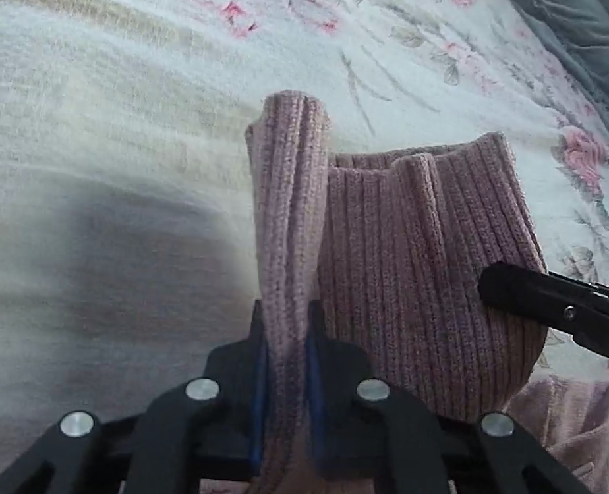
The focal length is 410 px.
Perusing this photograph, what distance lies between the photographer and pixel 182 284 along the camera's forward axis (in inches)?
6.05

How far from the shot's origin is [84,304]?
0.414ft

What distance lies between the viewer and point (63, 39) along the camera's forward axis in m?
0.150

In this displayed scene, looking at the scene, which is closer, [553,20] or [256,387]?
[256,387]

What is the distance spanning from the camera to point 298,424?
10.2cm

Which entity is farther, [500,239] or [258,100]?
[258,100]

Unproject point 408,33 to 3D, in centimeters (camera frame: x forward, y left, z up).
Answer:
(33.6, -10.2, 20.0)

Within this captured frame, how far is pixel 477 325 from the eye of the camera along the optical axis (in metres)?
0.135

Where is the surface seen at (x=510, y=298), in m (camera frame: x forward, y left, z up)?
(0.130, -0.073, -0.019)

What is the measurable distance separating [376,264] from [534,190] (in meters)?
0.257

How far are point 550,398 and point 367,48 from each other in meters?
0.289

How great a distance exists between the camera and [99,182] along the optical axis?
0.470 feet

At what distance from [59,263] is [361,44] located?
0.262 meters

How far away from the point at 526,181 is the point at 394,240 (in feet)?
0.808

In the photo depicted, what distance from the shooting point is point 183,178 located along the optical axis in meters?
0.169

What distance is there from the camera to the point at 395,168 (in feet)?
0.504

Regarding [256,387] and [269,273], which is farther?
[269,273]
